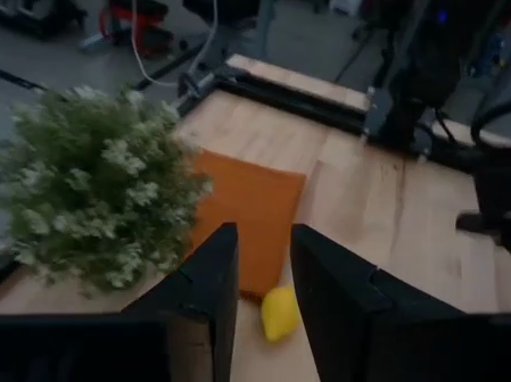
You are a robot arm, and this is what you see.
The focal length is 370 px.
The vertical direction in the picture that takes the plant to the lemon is down.
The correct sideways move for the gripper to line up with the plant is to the left.
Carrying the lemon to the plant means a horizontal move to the left in the frame.
